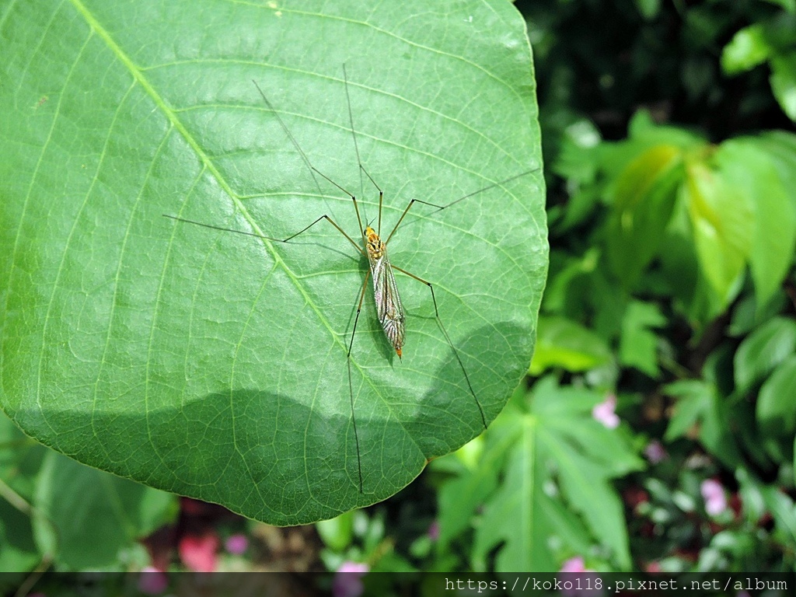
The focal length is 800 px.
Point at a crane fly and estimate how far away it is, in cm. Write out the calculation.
Position in the image: (376, 265)
Edges: (253, 80), (485, 427)
Size in the image = sqrt((485 - 253)^2 + (427 - 80)^2) = 417 px
Real size: about 5.2 cm
Distance from the camera = focal length * real size / size in the image = 800 * 5.2 / 417 = 10.0 cm
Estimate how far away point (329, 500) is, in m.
0.09
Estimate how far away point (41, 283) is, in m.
0.09
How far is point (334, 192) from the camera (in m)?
0.10
